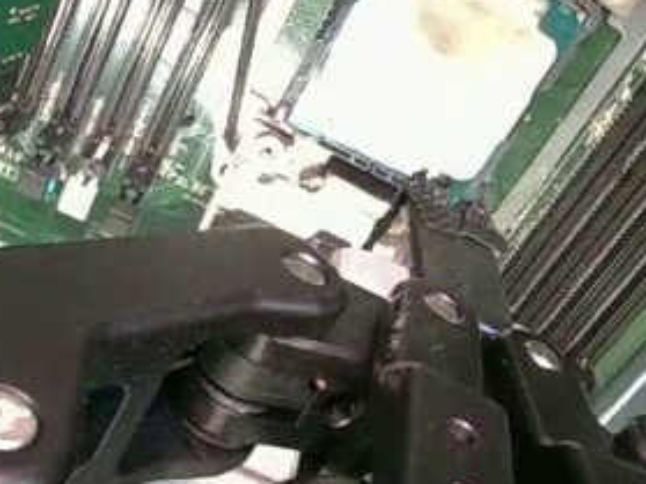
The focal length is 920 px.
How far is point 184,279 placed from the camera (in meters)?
0.101

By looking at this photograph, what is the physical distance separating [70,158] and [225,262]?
0.380 feet

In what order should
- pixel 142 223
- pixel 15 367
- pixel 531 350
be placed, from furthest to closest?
pixel 142 223, pixel 531 350, pixel 15 367

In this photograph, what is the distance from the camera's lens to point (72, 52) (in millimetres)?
206

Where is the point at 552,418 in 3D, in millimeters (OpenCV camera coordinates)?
(28, 22, 110)

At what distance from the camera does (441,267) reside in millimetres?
141

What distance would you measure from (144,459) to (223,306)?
0.019 meters

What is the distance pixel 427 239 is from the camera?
0.487ft

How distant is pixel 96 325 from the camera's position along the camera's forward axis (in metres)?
0.086

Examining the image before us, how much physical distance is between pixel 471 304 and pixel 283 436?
0.128 feet

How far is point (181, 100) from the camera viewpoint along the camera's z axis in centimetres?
21.3

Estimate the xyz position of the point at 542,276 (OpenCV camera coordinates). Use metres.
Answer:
(0.056, 0.009, 0.232)

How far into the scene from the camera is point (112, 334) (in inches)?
3.42

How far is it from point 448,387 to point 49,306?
4.2 centimetres

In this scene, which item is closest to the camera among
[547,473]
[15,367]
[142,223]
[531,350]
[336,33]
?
[15,367]

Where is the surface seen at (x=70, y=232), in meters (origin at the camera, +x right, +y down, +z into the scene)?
(-0.063, -0.002, 0.236)

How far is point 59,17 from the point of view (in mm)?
202

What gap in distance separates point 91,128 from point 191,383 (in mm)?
121

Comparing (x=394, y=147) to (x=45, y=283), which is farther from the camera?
(x=394, y=147)

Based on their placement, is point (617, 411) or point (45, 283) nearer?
point (45, 283)

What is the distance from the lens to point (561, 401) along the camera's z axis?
0.116 m

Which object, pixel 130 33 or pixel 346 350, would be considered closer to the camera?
pixel 346 350
